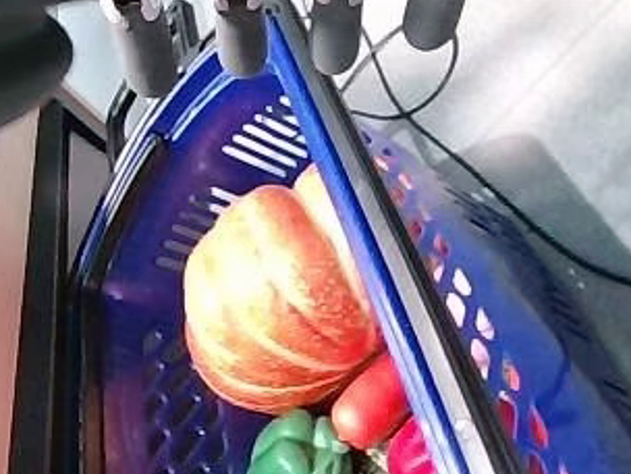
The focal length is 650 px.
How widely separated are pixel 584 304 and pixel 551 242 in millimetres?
64

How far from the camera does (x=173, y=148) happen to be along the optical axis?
49.8 centimetres

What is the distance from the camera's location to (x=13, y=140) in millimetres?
560

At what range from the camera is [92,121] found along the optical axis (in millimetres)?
706

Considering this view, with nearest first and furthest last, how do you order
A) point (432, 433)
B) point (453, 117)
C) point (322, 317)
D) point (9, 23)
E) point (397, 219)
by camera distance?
point (9, 23) → point (432, 433) → point (397, 219) → point (322, 317) → point (453, 117)

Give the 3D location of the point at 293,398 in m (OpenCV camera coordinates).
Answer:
(-0.015, 0.111, 0.453)

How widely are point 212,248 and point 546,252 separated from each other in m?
0.313

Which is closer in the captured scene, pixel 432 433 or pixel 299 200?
pixel 432 433

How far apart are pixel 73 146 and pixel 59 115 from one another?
1.45 inches

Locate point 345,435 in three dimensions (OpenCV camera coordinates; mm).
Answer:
(19, 129, 429)

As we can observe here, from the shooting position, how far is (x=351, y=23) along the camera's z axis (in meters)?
0.162

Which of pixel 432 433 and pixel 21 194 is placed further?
pixel 21 194

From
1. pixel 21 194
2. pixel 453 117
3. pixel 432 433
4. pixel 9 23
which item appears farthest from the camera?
pixel 453 117

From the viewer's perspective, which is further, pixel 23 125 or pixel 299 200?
pixel 23 125

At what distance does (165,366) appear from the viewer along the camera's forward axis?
510 mm

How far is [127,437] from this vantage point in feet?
1.471

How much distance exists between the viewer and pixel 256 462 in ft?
1.500

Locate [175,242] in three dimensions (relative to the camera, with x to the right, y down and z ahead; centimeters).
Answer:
(-11.6, 0.5, 53.7)

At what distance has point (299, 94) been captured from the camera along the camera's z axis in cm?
31.4

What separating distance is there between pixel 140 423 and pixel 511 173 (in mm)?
408

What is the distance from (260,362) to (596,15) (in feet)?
1.522

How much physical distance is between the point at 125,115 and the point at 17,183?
4.45 inches

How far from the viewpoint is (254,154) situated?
1.668 feet
